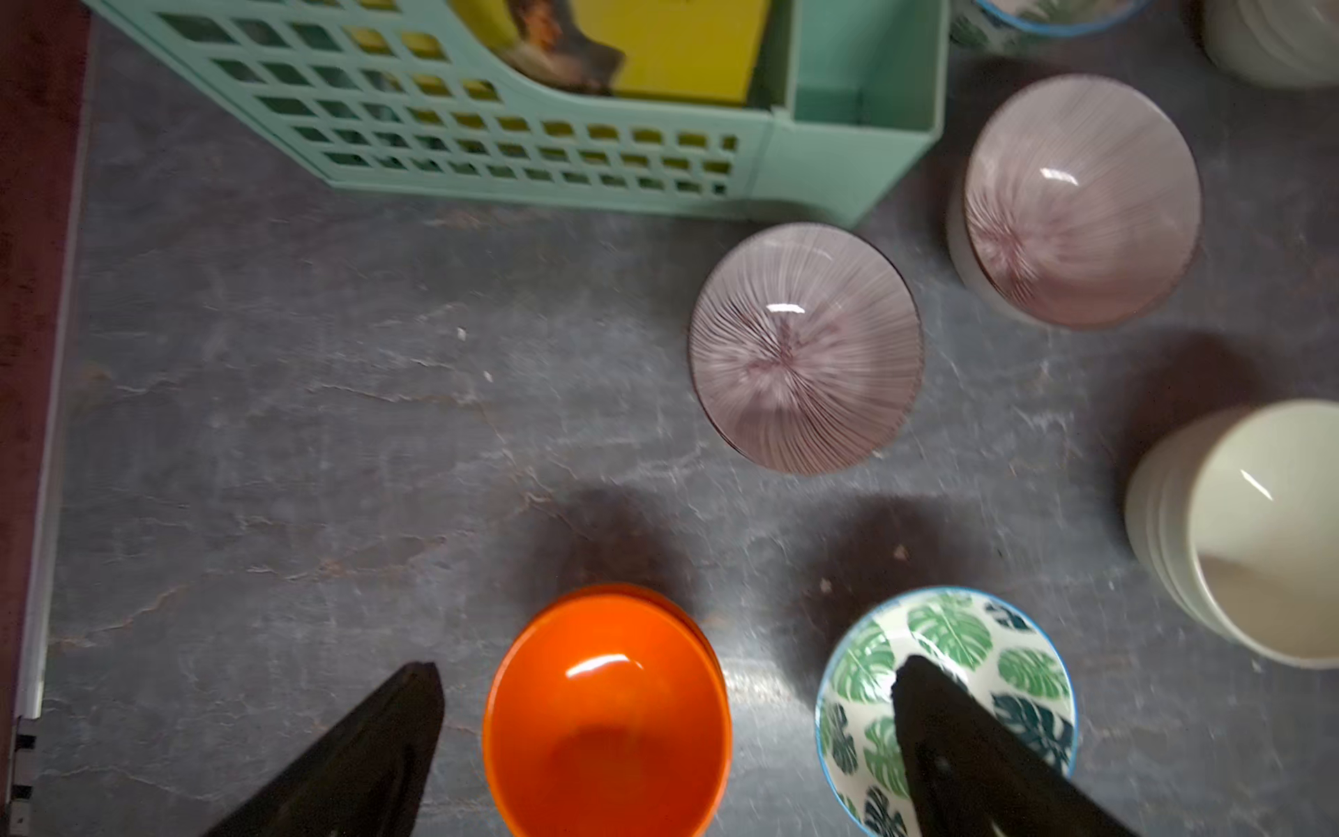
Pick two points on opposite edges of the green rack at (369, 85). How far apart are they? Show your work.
Real size ≈ 32.1 cm
Opposite edges: (233, 113), (942, 113)
Apparent size = 942 - 233 = 709 px
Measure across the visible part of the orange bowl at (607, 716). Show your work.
Real size ≈ 10.9 cm
Opposite edges: (485, 711), (728, 711)
Apparent size = 728 - 485 = 243 px
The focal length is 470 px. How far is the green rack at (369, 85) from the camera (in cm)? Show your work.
Depth = focal length × real size / apparent size = 470 × 32.1 / 709 = 21.3 cm
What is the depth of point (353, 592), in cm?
27.9
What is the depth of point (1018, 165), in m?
0.25
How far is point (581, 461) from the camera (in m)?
0.28
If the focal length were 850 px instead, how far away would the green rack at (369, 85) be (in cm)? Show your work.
Depth = focal length × real size / apparent size = 850 × 32.1 / 709 = 38.5 cm
